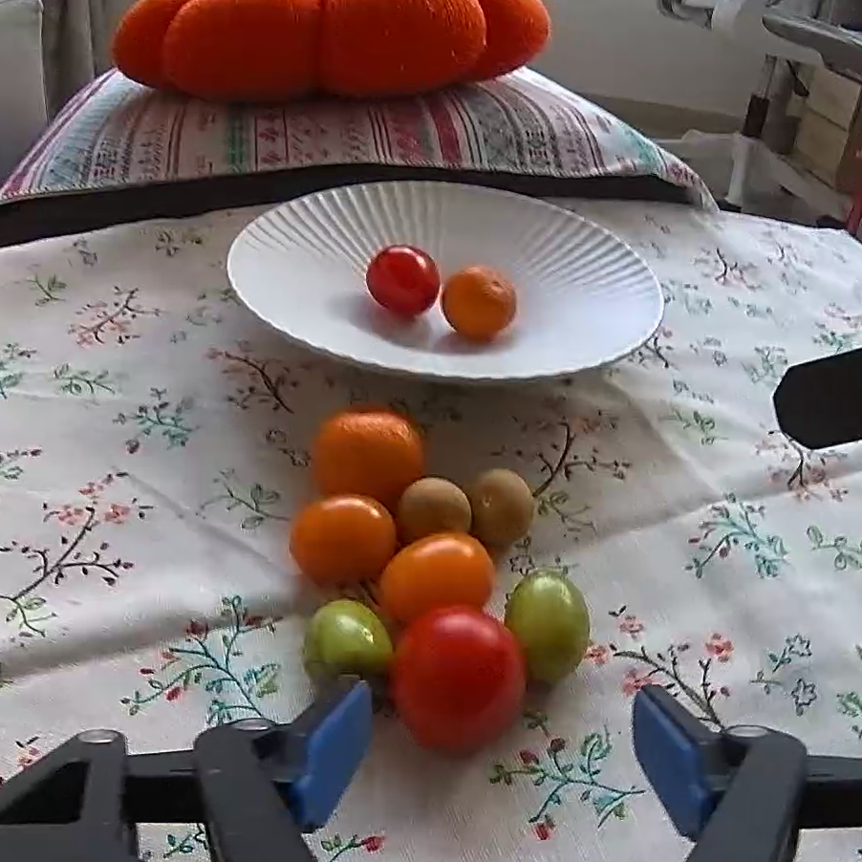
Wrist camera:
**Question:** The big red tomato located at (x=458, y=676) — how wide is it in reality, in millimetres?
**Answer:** About 38 mm, judging by the image.

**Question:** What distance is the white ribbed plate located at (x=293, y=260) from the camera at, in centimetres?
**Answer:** Looks like 33.7 cm.

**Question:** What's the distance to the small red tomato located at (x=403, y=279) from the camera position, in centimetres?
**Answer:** The small red tomato located at (x=403, y=279) sits about 32.9 cm away.

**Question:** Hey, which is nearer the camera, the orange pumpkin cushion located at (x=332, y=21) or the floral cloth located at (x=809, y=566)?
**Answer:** the floral cloth

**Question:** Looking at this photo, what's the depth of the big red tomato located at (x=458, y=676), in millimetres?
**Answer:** 189 mm from the camera.

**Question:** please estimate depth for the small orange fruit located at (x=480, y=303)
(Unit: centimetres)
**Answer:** It's 33.1 cm away.

